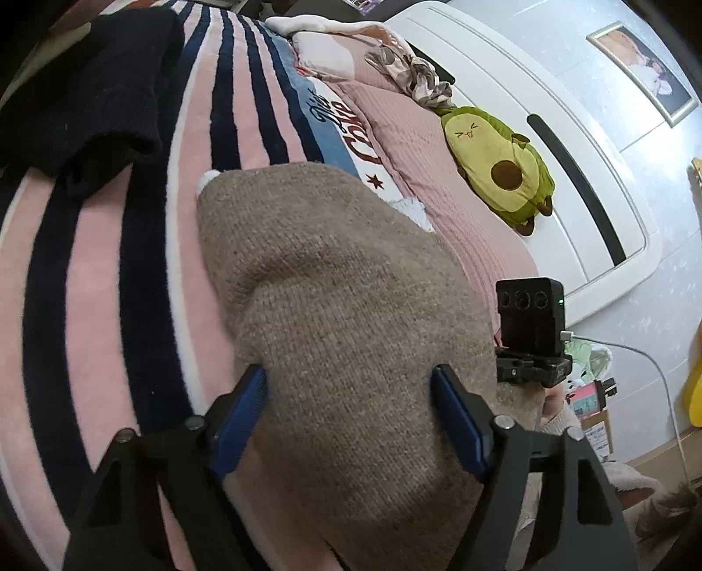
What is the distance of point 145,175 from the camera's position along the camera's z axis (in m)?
0.144

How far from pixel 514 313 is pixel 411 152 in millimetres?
357

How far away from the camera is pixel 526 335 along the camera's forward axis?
238 millimetres

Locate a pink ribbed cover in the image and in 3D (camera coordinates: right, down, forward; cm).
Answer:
(439, 175), at (17.5, -22.8, 45.3)

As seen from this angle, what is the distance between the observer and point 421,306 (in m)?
0.122

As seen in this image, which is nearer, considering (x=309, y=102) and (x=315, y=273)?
(x=315, y=273)

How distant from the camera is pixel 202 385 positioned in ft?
0.404

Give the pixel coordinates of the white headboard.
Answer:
(570, 145)

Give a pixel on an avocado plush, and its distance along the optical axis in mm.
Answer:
[496,163], 530 mm

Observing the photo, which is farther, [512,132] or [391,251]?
[512,132]

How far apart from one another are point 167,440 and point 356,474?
0.232ft

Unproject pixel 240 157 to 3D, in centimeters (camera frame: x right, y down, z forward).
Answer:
(-10.5, -13.6, 22.3)

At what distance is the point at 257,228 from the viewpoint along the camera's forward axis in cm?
13.4

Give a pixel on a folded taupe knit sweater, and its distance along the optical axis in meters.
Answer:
[342, 308], 0.116 meters

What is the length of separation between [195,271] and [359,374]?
0.119m

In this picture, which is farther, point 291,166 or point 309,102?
point 309,102

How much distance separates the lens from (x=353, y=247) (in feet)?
0.416

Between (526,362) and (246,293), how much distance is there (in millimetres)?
212

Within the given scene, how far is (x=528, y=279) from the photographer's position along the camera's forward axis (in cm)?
23.4

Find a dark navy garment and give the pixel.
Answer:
(82, 95)

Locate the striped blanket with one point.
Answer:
(101, 281)

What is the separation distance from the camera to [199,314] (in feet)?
0.458

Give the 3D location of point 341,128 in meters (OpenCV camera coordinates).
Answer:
(-0.012, -0.303, 0.418)
